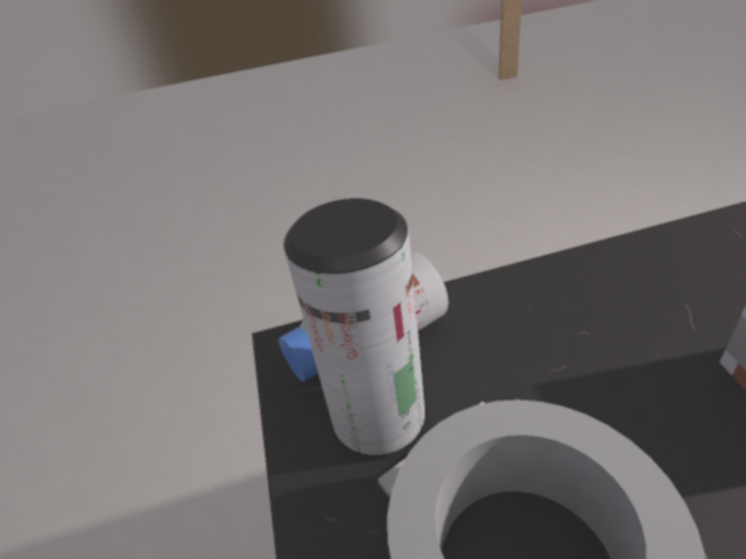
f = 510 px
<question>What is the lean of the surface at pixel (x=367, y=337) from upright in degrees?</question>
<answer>0 deg</answer>
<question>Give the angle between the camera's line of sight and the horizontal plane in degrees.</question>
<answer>38 deg</answer>
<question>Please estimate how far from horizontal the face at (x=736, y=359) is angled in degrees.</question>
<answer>90 deg</answer>
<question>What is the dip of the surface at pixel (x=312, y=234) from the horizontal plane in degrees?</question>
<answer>0 deg</answer>
